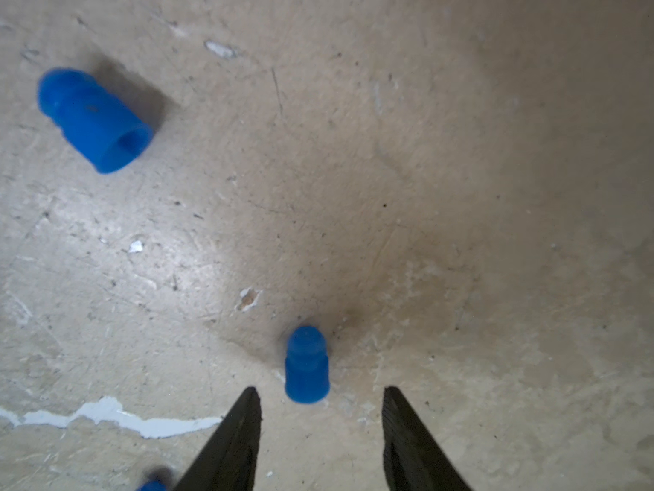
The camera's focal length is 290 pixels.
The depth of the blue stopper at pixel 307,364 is 9.8 centimeters.
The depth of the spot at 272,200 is 8.9 centimeters.
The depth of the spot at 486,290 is 11.1 centimeters.
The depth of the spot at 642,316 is 12.6 centimeters.
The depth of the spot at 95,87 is 6.7 centimeters.
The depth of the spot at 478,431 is 13.8 centimeters.
